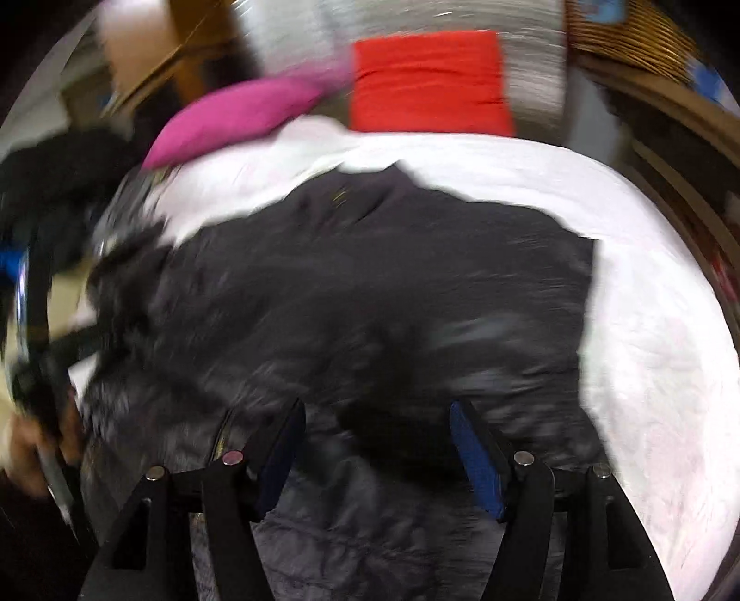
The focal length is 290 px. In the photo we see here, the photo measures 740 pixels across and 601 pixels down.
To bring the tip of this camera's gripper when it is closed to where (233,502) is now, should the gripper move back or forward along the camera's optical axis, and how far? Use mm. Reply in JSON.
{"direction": "back", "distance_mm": 75}

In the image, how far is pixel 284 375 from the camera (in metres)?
0.195

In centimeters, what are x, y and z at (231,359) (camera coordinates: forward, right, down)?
(21.6, -11.9, 3.0)

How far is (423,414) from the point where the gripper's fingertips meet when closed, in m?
0.033

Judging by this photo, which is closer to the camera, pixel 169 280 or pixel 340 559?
pixel 340 559

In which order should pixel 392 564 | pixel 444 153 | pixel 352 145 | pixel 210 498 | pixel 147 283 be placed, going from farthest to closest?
pixel 352 145 → pixel 444 153 → pixel 147 283 → pixel 392 564 → pixel 210 498

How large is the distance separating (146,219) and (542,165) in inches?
35.19

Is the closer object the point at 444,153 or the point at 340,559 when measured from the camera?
the point at 340,559

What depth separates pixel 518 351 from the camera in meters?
0.152

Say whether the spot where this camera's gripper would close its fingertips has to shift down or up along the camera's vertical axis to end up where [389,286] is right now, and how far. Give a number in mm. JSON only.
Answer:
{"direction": "up", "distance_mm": 64}

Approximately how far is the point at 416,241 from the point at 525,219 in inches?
4.32

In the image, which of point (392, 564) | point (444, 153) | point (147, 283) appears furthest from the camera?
point (444, 153)

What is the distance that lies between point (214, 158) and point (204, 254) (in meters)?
0.334

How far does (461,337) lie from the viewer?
166 mm

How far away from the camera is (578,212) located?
11.13 inches

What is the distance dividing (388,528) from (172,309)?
1.003ft

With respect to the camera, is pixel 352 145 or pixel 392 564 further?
pixel 352 145

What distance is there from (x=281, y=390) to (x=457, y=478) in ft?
0.422

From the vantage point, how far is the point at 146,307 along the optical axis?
265 mm

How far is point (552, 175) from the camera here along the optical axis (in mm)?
345

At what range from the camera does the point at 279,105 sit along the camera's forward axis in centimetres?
45.3

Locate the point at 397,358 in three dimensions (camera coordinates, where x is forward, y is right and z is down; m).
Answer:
(0.167, 0.013, 0.020)

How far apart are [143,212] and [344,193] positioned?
0.614m

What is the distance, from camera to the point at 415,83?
493mm

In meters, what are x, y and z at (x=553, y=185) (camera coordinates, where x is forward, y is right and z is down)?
(0.327, 0.266, -0.207)

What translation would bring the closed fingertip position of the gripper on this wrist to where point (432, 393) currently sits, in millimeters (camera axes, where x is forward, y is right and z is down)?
(21, 30, 1)

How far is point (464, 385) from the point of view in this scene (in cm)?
14.7
